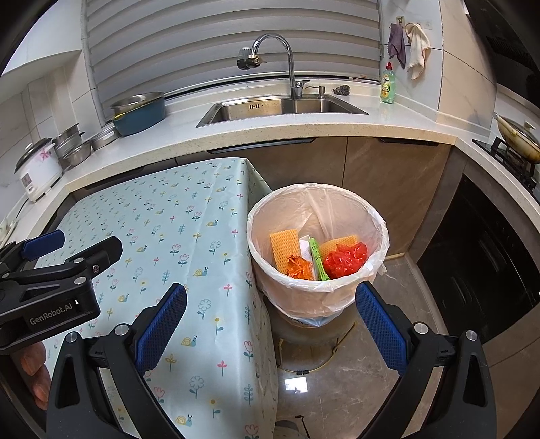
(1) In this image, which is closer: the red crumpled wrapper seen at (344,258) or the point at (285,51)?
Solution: the red crumpled wrapper seen at (344,258)
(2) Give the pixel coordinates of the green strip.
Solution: (318,258)
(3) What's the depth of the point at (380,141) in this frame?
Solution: 55.2 centimeters
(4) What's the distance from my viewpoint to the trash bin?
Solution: 33.9 centimeters
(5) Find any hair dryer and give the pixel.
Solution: I can't find the hair dryer in this picture.
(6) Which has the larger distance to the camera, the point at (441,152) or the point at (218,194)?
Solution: the point at (441,152)
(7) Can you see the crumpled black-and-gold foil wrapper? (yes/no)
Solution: no
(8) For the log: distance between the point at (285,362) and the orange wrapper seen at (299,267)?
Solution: 62.0 centimeters
